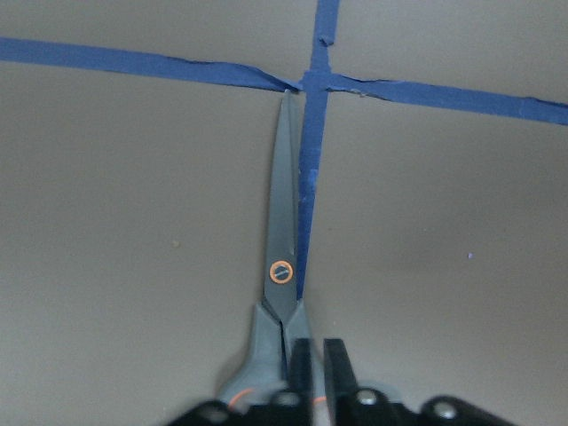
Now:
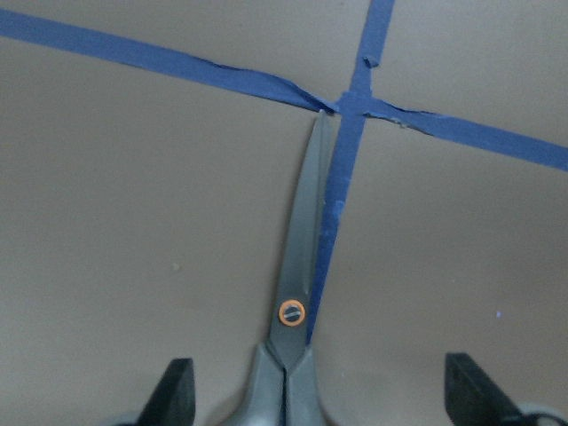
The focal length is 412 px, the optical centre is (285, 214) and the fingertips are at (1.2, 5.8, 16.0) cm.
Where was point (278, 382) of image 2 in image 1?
[277, 334]
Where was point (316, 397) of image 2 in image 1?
[311, 343]
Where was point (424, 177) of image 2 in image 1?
[387, 140]
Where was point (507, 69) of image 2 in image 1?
[452, 32]
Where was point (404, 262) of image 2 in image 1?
[378, 217]
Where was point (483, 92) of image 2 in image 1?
[432, 56]
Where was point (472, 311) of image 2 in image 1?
[445, 255]
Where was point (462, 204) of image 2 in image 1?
[425, 160]
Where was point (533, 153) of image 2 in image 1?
[487, 105]
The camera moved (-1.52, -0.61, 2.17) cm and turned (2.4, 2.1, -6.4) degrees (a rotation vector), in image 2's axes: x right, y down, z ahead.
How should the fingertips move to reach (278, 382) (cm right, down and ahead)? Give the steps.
Match in image 1: (277, 334)
Lens distortion: small
Without the rotation = (277, 334) rotated by (-2.4, -2.1, 6.4) degrees = (247, 351)
Shift in x = 247 - 278 = -31 px
Pixels from centre = 247 - 285 = -38 px
Depth = (focal length · move right - pixels from centre · move ahead) / shift = (412 · (-1.52) - (-38) · 2.17) / (-31) = (-626.24 - (-82.46)) / (-31) = -543.78 / (-31) = 17.5 cm
Right of the camera = (x - centre x) · depth / focal length = (278 - 285) · 17.5 / 412 = -0.3 cm
Down from the camera = (y - centre y) · depth / focal length = (382 - 214) · 17.5 / 412 = 7.1 cm
From the fingertips = (right, down, depth) - fingertips = (-0.3, 7.1, 17.5) - (1.2, 5.8, 16.0) = (-1.5, 1.3, 1.5) cm
Between the fingers? maybe
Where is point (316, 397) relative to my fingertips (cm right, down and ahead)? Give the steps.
Match in image 1: (311, 343)
Lens distortion: small
Without the rotation = (311, 343) rotated by (-2.4, -2.1, 6.4) degrees = (280, 363)
Shift in x = 280 - 316 = -36 px
Pixels from centre = 280 - 285 = -5 px
Depth = (focal length · move right - pixels from centre · move ahead) / shift = (412 · (-1.52) - (-5) · 2.17) / (-36) = (-626.24 - (-10.85)) / (-36) = -615.39 / (-36) = 17.1 cm
Right of the camera = (x - centre x) · depth / focal length = (316 - 285) · 17.1 / 412 = 1.3 cm
Down from the camera = (y - centre y) · depth / focal length = (397 - 214) · 17.1 / 412 = 7.6 cm
From the fingertips = (right, down, depth) - fingertips = (1.3, 7.6, 17.1) - (1.2, 5.8, 16.0) = (0.1, 1.8, 1.1) cm
Between the fingers? no
